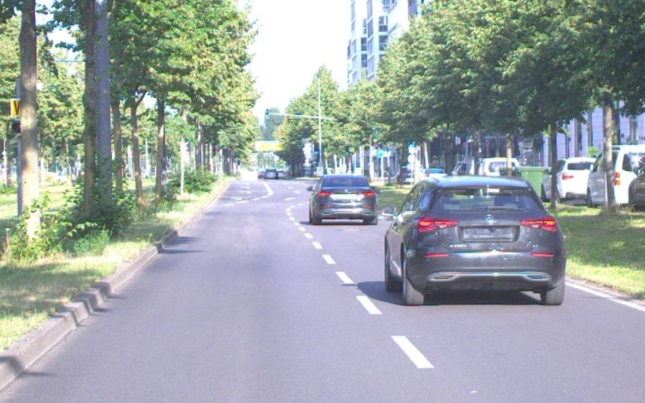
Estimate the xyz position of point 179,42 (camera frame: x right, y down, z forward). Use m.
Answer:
(-3.45, -3.81, 48.46)

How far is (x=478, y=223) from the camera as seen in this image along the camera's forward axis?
21.2 meters

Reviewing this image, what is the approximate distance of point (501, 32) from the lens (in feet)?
188

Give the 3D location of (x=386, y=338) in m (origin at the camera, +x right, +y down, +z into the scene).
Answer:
(0.58, 1.22, 18.05)

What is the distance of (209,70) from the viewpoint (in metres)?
59.8

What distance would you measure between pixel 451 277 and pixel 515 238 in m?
0.80

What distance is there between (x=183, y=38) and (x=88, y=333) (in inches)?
1186

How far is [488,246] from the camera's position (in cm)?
2107

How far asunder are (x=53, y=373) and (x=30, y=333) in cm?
141

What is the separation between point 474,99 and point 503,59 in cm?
1252

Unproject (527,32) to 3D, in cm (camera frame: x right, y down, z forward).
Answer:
(576, -473, 5691)

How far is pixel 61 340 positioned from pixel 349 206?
38264 mm

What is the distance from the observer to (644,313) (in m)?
21.2

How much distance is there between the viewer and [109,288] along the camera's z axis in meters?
22.9

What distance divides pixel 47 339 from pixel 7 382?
2.88 meters

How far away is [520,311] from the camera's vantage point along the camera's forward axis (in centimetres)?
2141

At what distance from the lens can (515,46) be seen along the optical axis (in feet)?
187

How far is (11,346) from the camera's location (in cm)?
1505
